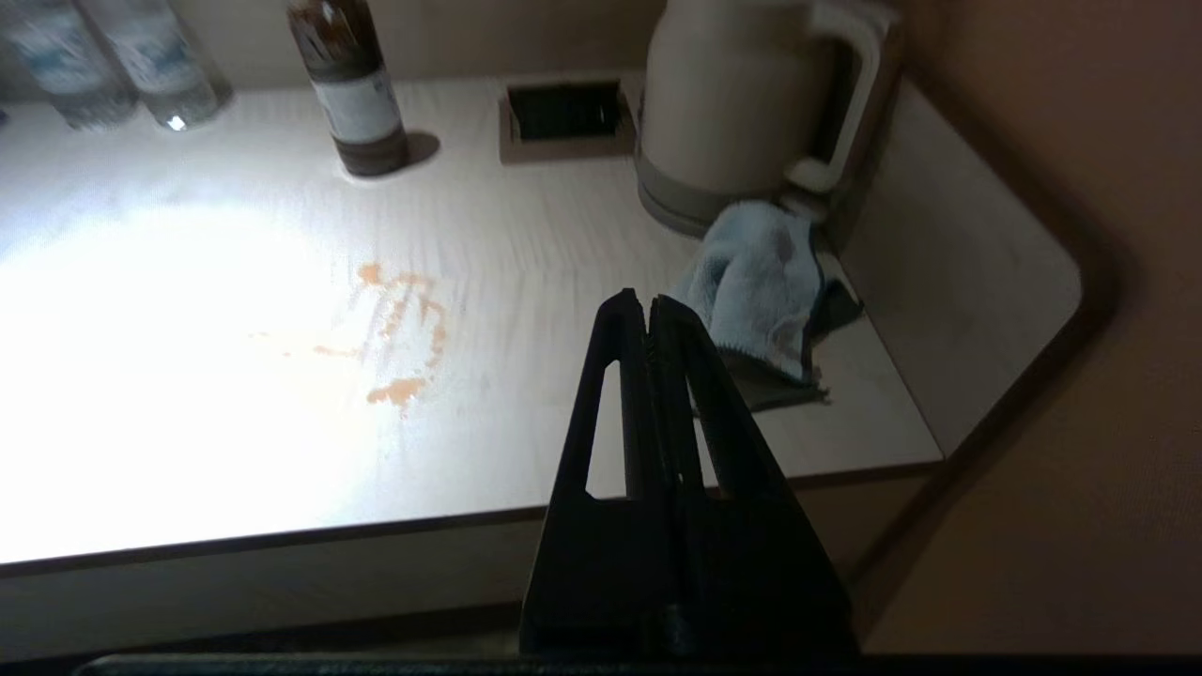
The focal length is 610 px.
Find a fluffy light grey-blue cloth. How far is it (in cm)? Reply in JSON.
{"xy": [762, 297], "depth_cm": 37.1}
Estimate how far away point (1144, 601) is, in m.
0.276
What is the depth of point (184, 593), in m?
0.380
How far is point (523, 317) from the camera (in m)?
0.452
